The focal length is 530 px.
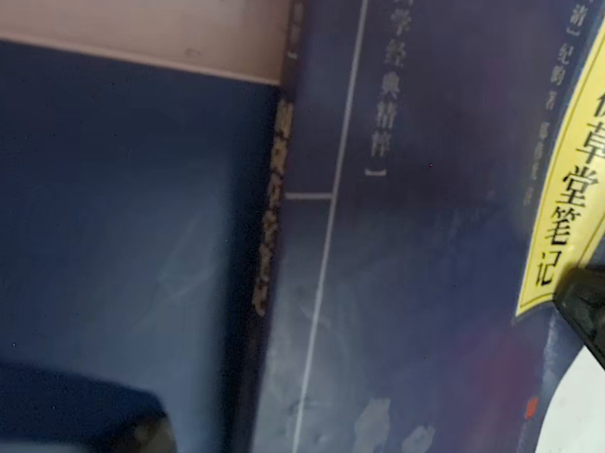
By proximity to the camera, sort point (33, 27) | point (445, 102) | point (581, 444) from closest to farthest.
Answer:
point (33, 27) < point (445, 102) < point (581, 444)

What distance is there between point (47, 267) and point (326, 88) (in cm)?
4.9

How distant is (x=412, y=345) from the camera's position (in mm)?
135

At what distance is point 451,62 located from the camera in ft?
0.327

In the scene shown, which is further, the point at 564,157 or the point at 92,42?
the point at 564,157

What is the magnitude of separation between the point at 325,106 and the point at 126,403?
5.9 cm

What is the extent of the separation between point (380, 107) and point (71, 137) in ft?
0.164

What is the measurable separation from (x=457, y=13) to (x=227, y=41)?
4.3 cm

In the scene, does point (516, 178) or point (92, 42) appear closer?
point (92, 42)

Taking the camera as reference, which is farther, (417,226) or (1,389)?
(417,226)

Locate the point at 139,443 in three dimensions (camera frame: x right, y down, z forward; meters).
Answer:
(-0.025, 0.032, 0.099)

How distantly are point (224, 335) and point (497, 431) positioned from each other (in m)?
0.116

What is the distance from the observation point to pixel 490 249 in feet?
0.448

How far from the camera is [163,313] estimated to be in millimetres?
100

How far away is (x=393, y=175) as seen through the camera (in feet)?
0.351

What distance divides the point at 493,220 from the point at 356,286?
4.3 centimetres

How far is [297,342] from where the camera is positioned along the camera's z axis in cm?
11.3

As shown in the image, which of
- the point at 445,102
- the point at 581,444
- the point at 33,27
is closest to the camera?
the point at 33,27

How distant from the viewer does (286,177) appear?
0.094 m

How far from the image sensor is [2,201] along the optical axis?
0.083 metres

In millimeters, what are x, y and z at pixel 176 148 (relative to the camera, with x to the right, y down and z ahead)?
(-19, -12, 90)

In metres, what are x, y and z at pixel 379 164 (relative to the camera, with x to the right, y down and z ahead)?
(0.016, -0.012, 0.104)

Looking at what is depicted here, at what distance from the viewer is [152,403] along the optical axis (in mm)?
106
